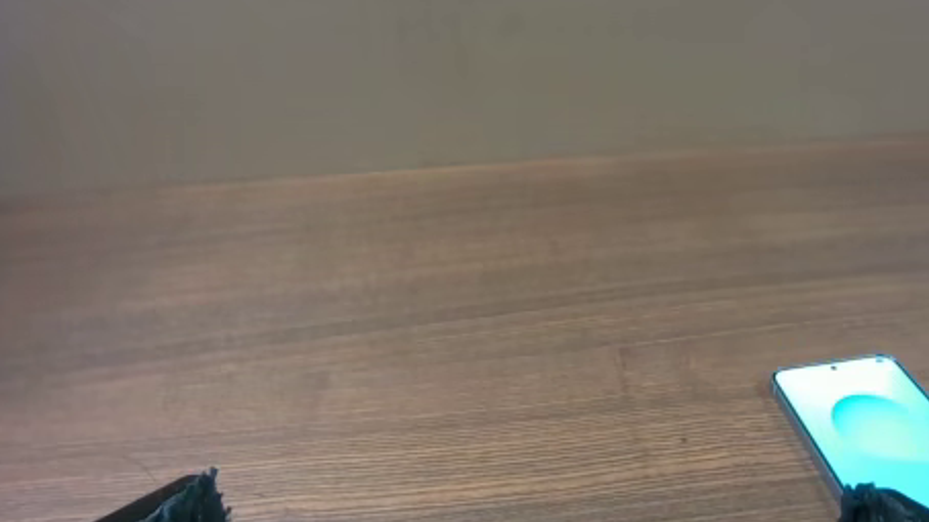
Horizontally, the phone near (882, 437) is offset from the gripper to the right.
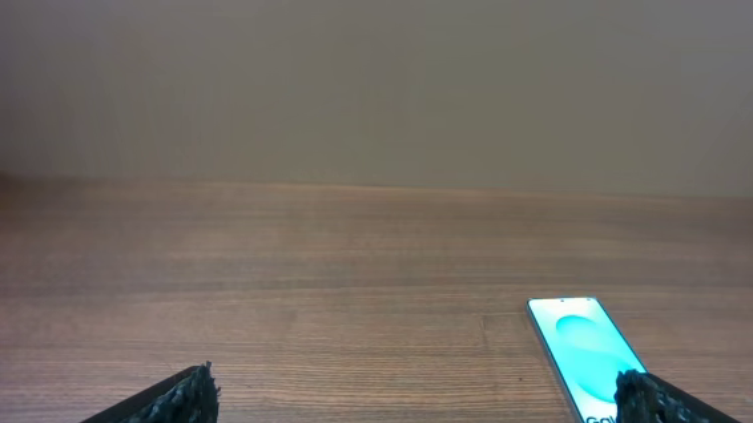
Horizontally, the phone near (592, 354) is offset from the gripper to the right.
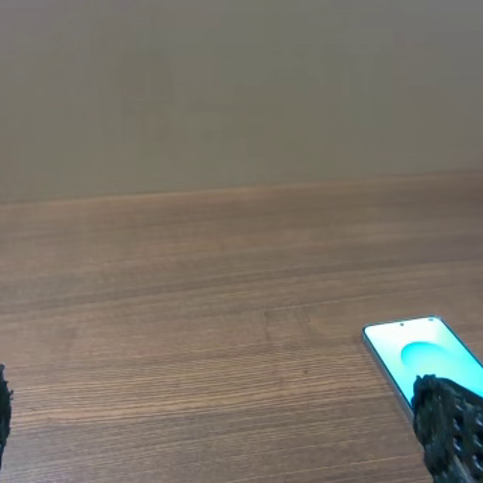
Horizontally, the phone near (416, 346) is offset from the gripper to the right.
